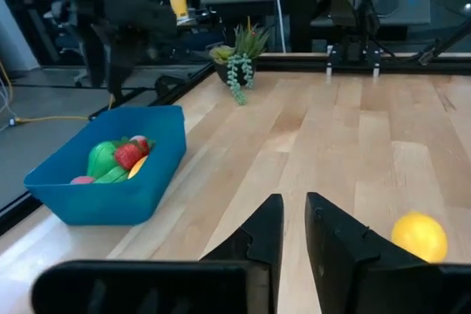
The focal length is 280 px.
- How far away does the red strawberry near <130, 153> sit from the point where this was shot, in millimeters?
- 357 mm.
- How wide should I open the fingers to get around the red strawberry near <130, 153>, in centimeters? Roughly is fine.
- 3 cm.
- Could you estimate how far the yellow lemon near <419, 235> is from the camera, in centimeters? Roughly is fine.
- 23 cm.
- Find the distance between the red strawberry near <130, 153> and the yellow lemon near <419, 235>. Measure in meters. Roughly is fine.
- 0.33 m.
